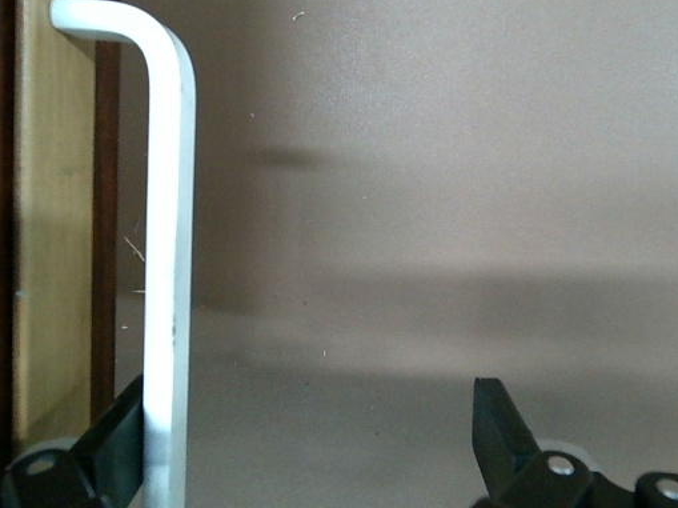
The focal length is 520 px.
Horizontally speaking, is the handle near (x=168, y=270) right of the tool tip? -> No.
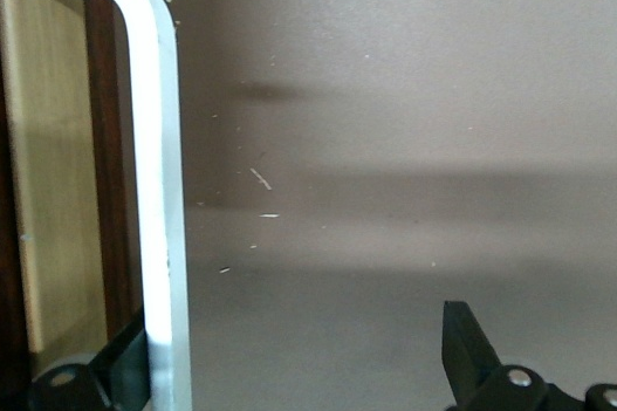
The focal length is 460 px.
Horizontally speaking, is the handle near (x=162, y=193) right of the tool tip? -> No.
